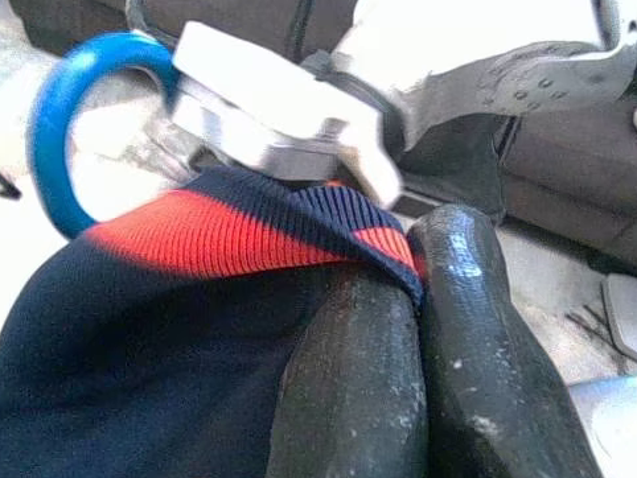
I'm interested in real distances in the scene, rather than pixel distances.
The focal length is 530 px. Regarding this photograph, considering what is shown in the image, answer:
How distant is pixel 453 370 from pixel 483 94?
18.9cm

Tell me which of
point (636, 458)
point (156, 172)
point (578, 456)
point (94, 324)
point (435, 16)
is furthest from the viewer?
point (156, 172)

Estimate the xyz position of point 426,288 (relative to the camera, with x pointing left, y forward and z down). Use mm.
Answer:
(-15, 72, 7)

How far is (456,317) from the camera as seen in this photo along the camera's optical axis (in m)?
0.065

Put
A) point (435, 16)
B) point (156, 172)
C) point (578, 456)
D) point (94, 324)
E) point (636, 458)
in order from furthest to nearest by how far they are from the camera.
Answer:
1. point (156, 172)
2. point (636, 458)
3. point (435, 16)
4. point (94, 324)
5. point (578, 456)

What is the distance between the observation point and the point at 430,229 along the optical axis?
8.3cm

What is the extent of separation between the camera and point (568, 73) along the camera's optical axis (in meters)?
0.220

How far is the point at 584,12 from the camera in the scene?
0.687ft

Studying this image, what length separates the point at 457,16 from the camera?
20.3 centimetres

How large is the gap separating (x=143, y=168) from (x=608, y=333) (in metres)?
1.058

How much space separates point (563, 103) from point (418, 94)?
89 millimetres

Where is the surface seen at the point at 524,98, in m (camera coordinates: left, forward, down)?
(-0.093, 0.232, -0.064)

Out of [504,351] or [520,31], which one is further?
[520,31]

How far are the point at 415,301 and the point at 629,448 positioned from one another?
0.264 m

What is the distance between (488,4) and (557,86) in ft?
0.170

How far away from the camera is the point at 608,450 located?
27.0 cm

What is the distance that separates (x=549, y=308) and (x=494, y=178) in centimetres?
47.0

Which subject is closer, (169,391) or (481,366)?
(481,366)

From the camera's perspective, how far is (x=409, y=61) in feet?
0.653

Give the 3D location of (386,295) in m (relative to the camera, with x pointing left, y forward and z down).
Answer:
(-0.009, 0.069, 0.007)

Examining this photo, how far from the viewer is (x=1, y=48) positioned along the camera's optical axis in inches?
46.81

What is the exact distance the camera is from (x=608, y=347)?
44.15 inches

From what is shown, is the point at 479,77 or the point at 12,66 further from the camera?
the point at 12,66
